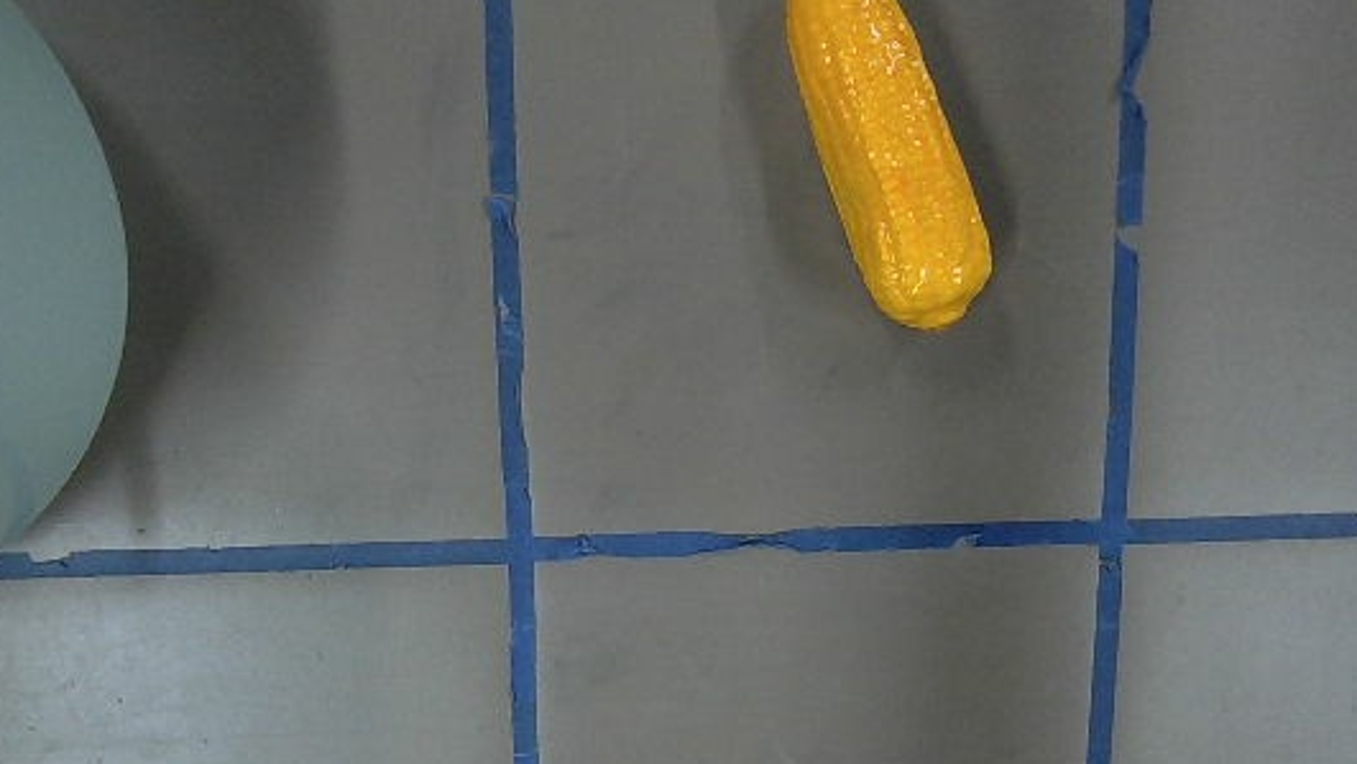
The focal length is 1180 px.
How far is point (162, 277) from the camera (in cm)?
44.0
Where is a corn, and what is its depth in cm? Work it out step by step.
Location: (905, 198)
Edge pixels: (820, 160), (943, 117)
Apparent span = √((943 − 820)² + (160 − 117)²) = 130 px
Real span ≈ 4.4 cm
Depth = focal length × real span / apparent span = 1180 × 4.4 / 130 = 39.9 cm
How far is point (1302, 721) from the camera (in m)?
0.49
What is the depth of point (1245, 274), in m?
0.46
